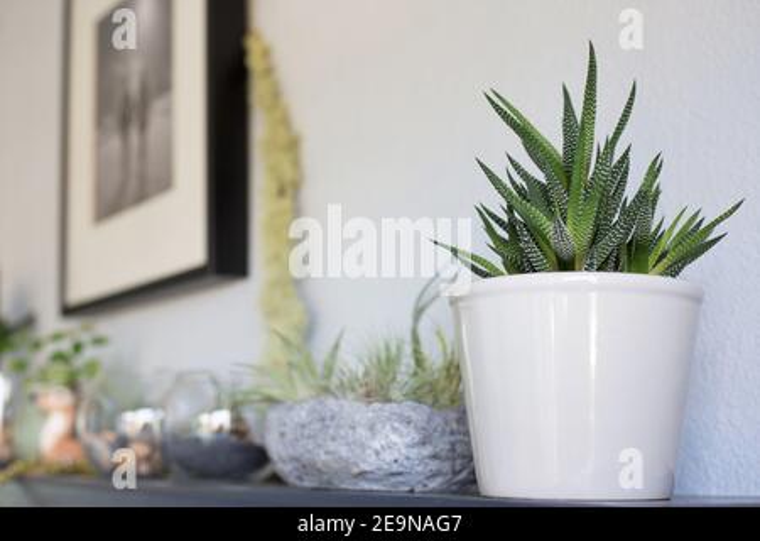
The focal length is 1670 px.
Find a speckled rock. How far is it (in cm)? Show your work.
Position in the image: (370, 447)
Endpoints: (266, 438), (472, 453)
Size in the image = √((472 − 266)² + (453 − 438)²) = 207 px
Real size ≈ 13.2 cm
Distance = focal length × real size ÷ size in the image = 1670 × 13.2 ÷ 207 = 106.5 cm
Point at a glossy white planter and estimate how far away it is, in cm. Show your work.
Position in the image: (576, 382)
Endpoints: (480, 489), (671, 279)
Size in the image = √((671 − 480)² + (489 − 279)²) = 284 px
Real size ≈ 15.5 cm
Distance = focal length × real size ÷ size in the image = 1670 × 15.5 ÷ 284 = 91.1 cm
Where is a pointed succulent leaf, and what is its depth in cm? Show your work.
Position in the image: (583, 144)
Endpoints: (573, 230), (593, 48)
Size in the image = √((593 − 573)² + (230 − 48)²) = 183 px
Real size ≈ 10.3 cm
Distance = focal length × real size ÷ size in the image = 1670 × 10.3 ÷ 183 = 94.0 cm
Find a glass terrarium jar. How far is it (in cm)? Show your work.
Position in the image: (208, 431)
Endpoints: (174, 382), (240, 479)
Size in the image = √((240 − 174)² + (479 − 382)²) = 117 px
Real size ≈ 9.4 cm
Distance = focal length × real size ÷ size in the image = 1670 × 9.4 ÷ 117 = 134.2 cm
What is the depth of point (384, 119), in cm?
135.3
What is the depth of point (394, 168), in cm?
133.1
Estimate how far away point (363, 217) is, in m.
1.357
